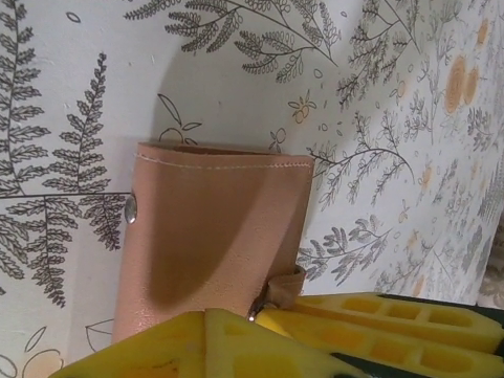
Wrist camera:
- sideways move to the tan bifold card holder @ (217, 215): 0.3 cm right
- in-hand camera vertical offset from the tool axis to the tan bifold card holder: 1.7 cm up
